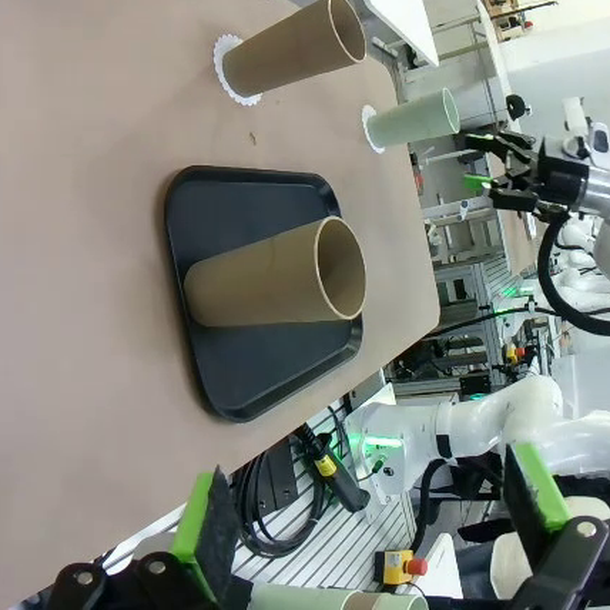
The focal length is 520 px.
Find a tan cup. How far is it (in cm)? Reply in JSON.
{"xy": [271, 275], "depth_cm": 41.3}
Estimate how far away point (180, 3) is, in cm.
47.6
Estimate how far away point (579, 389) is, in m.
2.465
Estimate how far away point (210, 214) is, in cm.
49.6
